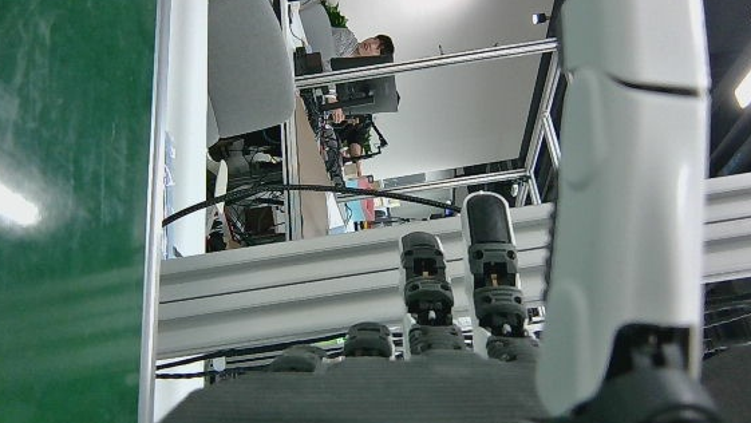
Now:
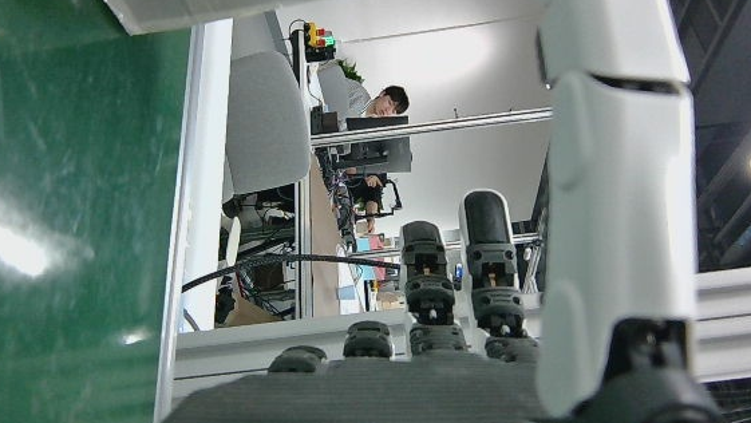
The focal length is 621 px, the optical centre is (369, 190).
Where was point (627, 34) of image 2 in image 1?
moved
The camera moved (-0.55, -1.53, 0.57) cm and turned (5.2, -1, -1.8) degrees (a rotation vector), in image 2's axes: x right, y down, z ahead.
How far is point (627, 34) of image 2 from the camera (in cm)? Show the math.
Match in image 1: it moved, so can't triangulate
Depth ≈ 7.2 cm
